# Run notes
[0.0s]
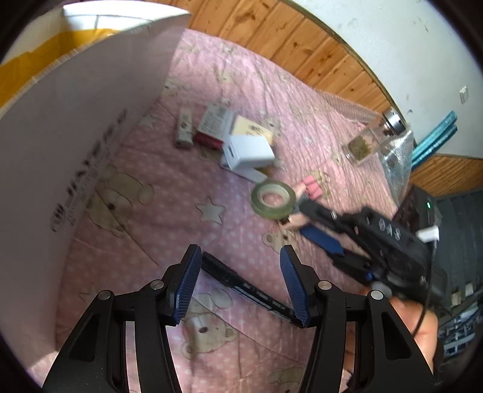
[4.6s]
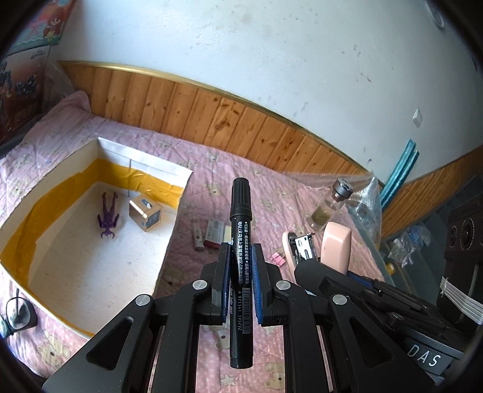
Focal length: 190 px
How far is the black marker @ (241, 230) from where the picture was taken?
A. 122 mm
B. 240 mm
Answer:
A.
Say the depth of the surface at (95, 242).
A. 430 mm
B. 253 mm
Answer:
B.
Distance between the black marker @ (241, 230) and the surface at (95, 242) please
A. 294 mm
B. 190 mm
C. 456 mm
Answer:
A.
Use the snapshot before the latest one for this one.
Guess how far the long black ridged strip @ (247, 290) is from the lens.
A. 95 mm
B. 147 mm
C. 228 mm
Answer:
B.
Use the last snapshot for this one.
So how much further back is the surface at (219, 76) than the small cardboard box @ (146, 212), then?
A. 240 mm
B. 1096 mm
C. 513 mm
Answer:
A.
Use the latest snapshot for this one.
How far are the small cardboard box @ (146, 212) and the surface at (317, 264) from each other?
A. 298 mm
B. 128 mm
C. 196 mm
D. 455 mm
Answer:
A.
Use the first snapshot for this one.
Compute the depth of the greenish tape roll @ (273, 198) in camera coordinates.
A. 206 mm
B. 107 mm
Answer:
A.
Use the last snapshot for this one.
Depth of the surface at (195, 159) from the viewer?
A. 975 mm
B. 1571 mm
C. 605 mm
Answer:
C.
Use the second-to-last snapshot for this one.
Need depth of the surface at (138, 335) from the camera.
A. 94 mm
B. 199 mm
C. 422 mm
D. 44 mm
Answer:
D.
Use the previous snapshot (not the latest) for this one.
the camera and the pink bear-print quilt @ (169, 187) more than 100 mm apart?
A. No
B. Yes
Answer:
B.
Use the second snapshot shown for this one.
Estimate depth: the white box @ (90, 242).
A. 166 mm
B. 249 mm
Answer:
B.
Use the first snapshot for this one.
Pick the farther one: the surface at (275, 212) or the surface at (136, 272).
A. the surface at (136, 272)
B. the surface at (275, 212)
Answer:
B.
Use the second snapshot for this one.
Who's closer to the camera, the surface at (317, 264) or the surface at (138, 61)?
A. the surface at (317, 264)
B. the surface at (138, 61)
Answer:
A.
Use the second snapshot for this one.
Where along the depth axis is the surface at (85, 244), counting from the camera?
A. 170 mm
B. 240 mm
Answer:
B.
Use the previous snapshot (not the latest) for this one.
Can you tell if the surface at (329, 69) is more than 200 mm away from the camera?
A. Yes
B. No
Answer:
A.
